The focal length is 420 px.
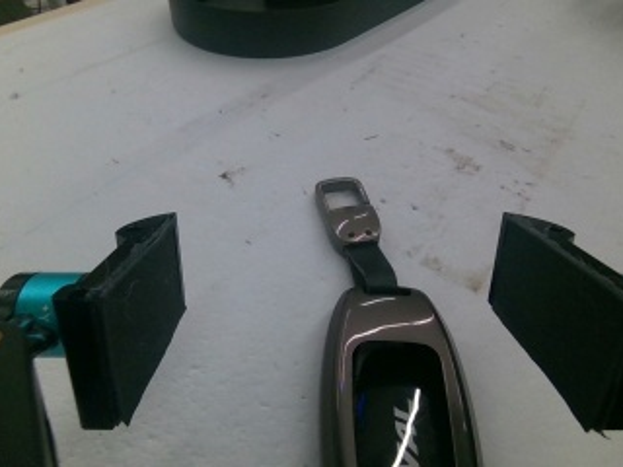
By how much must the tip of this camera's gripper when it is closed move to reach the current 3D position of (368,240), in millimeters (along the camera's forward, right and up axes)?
(51, 16, 5)

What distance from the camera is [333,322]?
0.135 meters

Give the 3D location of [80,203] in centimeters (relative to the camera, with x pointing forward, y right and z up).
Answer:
(18.6, -10.4, 1.4)

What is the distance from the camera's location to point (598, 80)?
0.279m

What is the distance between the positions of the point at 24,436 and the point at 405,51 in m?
0.313

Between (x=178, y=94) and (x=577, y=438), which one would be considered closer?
(x=577, y=438)

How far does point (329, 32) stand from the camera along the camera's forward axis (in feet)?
0.947

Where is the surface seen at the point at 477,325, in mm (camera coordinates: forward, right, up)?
(150, 59, -33)

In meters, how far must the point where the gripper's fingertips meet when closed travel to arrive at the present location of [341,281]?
0.050

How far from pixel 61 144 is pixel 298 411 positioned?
0.603 feet

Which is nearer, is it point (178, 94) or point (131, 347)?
point (131, 347)

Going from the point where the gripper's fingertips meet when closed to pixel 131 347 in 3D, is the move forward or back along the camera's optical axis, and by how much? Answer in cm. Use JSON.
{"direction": "back", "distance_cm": 3.8}

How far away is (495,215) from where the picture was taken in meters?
0.188

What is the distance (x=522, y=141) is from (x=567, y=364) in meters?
0.177

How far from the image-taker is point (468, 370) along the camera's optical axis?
13.9cm

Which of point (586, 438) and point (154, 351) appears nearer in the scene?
point (154, 351)

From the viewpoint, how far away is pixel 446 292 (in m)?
0.160

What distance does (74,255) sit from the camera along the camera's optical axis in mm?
166

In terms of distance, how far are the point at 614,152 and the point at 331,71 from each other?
0.550 ft

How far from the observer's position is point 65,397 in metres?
0.114

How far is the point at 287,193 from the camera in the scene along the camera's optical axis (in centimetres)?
19.4

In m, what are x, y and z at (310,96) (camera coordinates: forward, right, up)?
(0.253, -0.001, 0.082)

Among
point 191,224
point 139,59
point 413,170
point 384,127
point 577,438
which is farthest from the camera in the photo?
point 139,59

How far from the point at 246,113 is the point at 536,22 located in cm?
26.9

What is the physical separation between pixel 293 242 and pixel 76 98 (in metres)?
0.174

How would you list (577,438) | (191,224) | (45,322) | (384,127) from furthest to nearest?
(384,127), (191,224), (577,438), (45,322)

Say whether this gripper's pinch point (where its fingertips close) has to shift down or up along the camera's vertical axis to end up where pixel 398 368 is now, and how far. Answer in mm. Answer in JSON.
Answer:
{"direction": "down", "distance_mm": 33}
